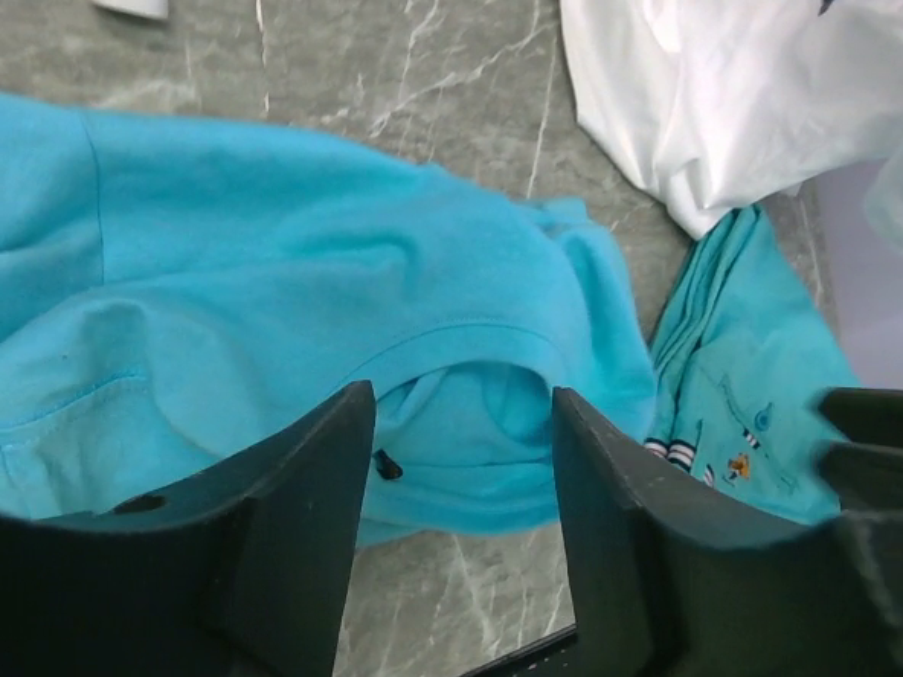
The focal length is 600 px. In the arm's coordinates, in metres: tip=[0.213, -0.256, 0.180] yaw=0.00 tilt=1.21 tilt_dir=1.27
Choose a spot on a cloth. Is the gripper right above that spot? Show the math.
Cloth: pixel (205, 273)
Spot straight below the gripper: (255, 423)
Offset right in the picture ≈ -0.038 m
Offset up in the picture ≈ 0.055 m
Picture right, in the arm's axes = (cos(yaw), sin(yaw)) = (cos(0.00), sin(0.00)) = (1.000, 0.000)
Picture up, in the arm's axes = (-sin(yaw), cos(yaw)) = (0.000, 1.000)
Move = offset right × picture right + offset up × picture up = -0.038 × (1.000, 0.000) + 0.055 × (0.000, 1.000) = (-0.038, 0.055) m
New position = tip + move = (0.213, -0.256) + (-0.038, 0.055) = (0.175, -0.201) m
Length of the move = √((-0.038)² + 0.055²) = 0.067 m
Lined up (within 0.02 m)? 0.067 ≥ 0.02, so no
